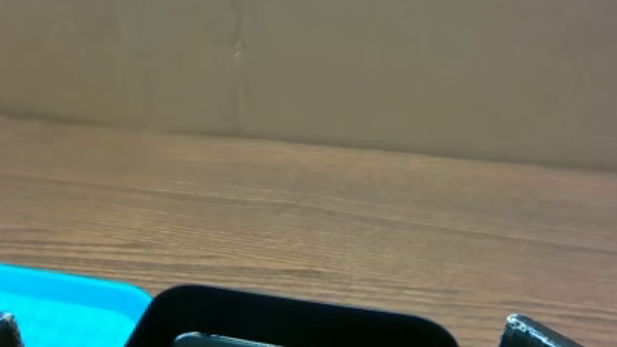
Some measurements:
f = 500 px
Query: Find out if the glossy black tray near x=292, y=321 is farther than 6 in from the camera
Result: Yep.
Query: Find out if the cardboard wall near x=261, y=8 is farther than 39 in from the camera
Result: Nope.
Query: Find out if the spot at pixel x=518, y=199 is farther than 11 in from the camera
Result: Yep.
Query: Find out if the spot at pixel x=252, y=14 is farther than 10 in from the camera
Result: Yep.
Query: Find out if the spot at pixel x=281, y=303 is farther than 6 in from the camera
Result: Yep.
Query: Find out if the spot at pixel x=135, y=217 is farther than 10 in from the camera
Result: Yep.
